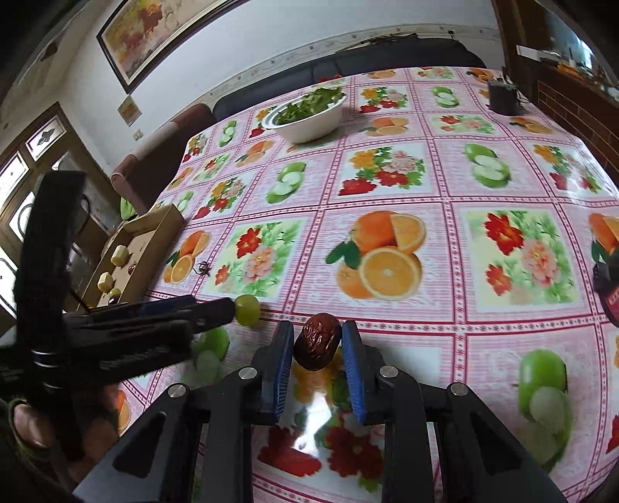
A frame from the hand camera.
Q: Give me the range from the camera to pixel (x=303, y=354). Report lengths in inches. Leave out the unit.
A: 4.5
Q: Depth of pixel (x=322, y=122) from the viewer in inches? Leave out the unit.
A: 12.1
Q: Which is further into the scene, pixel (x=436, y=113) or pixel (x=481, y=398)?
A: pixel (x=436, y=113)
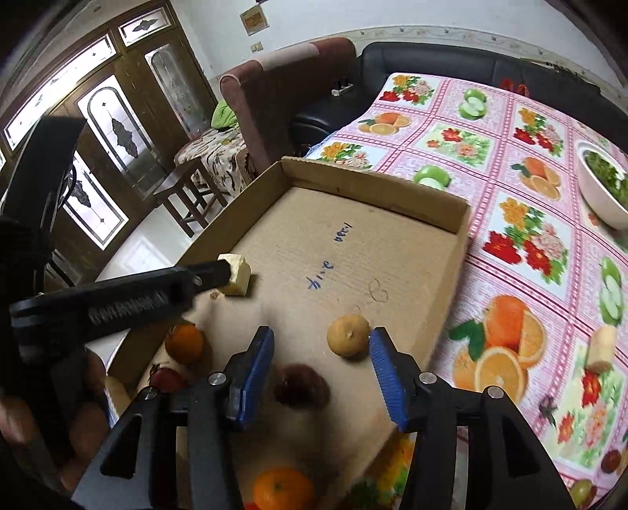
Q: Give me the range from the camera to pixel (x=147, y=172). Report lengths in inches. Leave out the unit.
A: 84.2
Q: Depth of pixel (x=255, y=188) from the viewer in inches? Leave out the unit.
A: 9.4
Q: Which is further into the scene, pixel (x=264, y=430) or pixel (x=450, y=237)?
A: pixel (x=450, y=237)
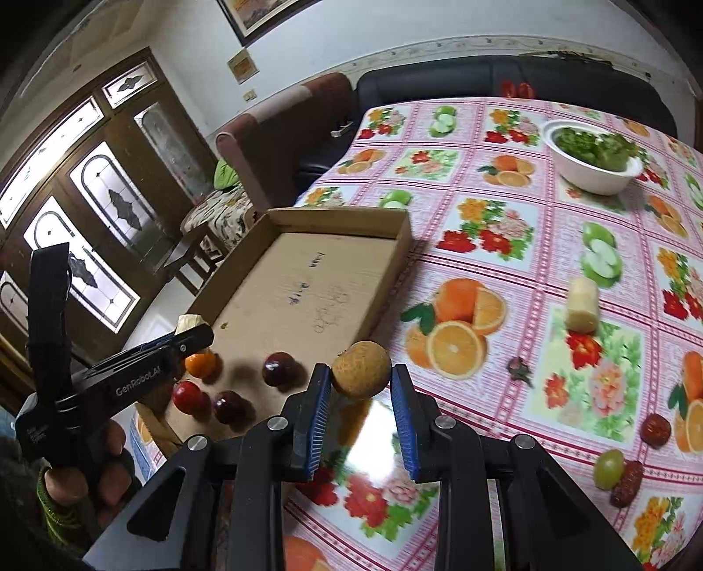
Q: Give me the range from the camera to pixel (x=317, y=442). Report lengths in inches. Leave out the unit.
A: 3.1
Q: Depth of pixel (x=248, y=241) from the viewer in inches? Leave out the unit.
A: 12.8
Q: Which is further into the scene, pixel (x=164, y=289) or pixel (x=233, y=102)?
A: pixel (x=164, y=289)
